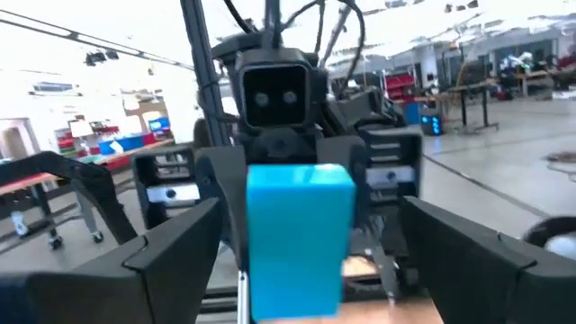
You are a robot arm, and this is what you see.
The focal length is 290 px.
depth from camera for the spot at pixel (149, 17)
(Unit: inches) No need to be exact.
About 154 inches.
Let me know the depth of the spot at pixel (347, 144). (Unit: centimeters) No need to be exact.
About 17 centimeters.
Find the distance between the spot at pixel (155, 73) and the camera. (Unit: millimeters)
About 5028 millimeters.
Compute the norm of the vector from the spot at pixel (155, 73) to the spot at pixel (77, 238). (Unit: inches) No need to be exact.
About 112 inches.
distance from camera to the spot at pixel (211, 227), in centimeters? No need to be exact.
About 9 centimeters.
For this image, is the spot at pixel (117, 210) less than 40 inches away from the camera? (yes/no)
Yes.
